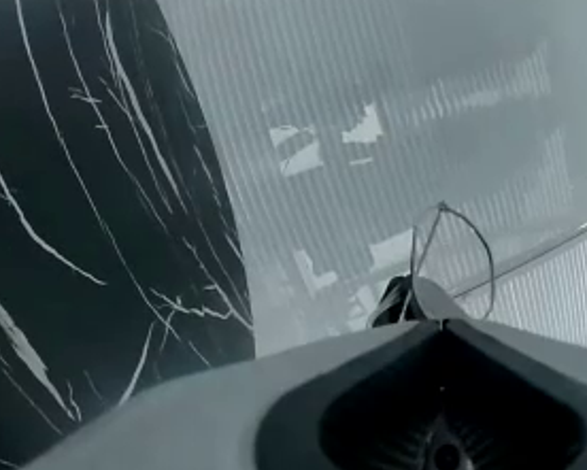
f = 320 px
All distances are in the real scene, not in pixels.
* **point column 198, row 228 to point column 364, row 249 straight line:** 0.406 metres
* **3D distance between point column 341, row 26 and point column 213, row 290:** 0.627 metres
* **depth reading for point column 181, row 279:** 0.479 metres
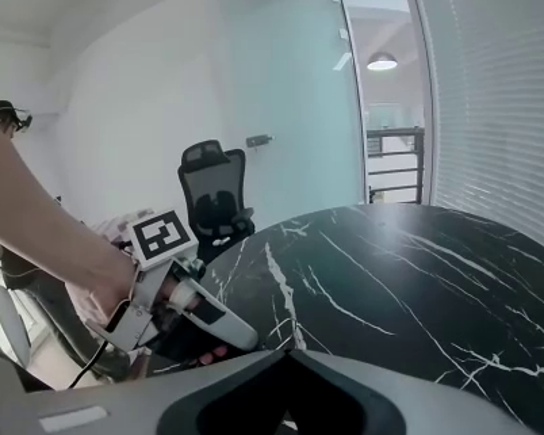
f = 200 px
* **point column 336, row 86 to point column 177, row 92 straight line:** 1.274 metres
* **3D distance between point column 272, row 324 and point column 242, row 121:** 1.642 metres
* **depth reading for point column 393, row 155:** 1.862 metres
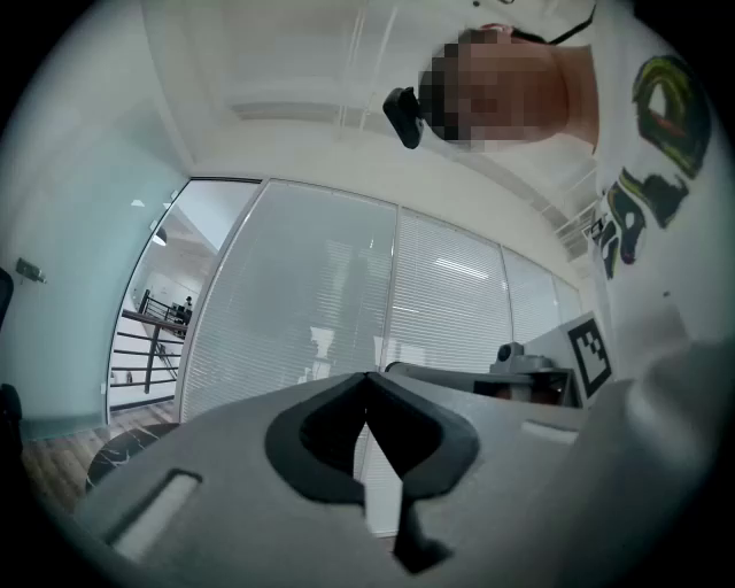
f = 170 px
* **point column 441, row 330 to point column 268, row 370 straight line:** 1.029 metres
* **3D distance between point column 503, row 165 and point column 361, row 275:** 2.665 metres
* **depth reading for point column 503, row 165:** 1.738 metres
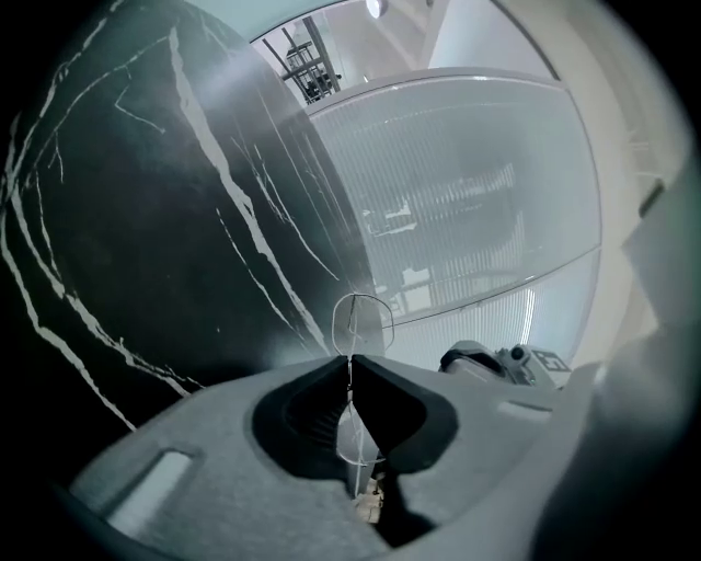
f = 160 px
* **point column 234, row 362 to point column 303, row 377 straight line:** 0.037 metres
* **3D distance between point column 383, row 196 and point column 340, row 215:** 0.344 metres
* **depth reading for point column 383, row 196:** 0.639 metres
